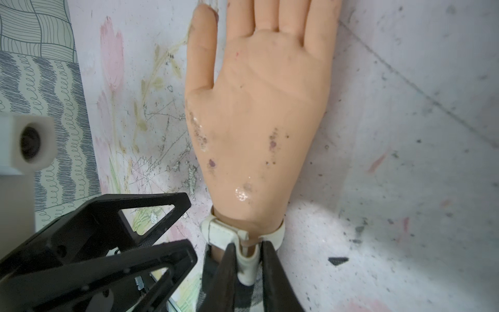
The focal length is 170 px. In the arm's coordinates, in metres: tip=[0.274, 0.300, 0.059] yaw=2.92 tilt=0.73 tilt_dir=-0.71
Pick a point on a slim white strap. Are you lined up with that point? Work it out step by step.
Slim white strap: at (221, 234)
Going straight down, the gripper lands at: (248, 252)
Gap right in the image ≈ -0.015 m
Gap up in the image ≈ 0.007 m
Image right, in the arm's axes = (cos(yaw), sin(yaw)) = (cos(2.92), sin(2.92)) = (-0.976, 0.220)
Image up, in the arm's axes = (-sin(yaw), cos(yaw)) = (-0.220, -0.976)
Move = gap right · image right + gap up · image up = -0.015 · (-0.976, 0.220) + 0.007 · (-0.220, -0.976) = (0.013, -0.010) m
Target = tip + move = (0.274, 0.300) + (0.013, -0.010) = (0.287, 0.290) m
Distance to move = √(0.013² + (-0.010)²) = 0.016 m
Lined up (within 0.02 m)? 0.016 < 0.02, so yes
